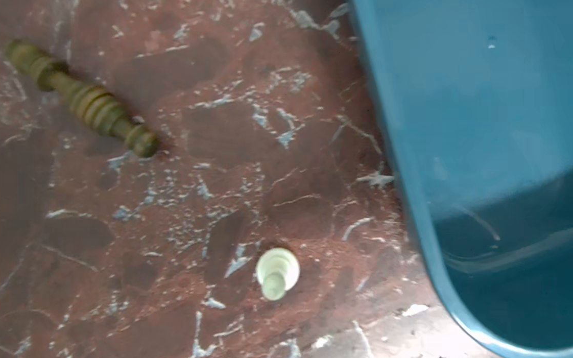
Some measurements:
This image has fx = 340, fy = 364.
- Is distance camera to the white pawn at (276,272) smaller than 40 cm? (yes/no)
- yes
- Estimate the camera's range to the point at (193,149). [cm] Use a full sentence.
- The range from the camera to the point at (193,149) is 17.7 cm.
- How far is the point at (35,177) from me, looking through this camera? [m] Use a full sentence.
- Relative to the camera, the point at (35,177) sits at a depth of 0.181 m.
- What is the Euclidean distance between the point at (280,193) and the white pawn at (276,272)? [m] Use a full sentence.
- The distance from the point at (280,193) to the white pawn at (276,272) is 0.035 m.
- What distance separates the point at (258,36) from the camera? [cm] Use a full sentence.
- Relative to the camera, the point at (258,36) sits at a depth of 17.4 cm.
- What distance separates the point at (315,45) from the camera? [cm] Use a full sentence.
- The camera is separated from the point at (315,45) by 17.2 cm.
